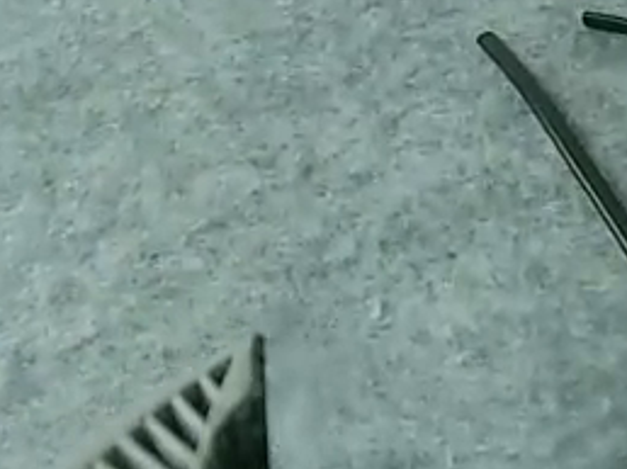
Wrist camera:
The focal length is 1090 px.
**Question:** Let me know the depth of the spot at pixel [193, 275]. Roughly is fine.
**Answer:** 29 cm from the camera.

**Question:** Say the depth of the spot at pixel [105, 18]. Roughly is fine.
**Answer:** I'd estimate 37 cm.

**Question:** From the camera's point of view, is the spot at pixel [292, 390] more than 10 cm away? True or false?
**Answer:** true

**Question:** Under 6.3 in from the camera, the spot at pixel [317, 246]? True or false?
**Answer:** false

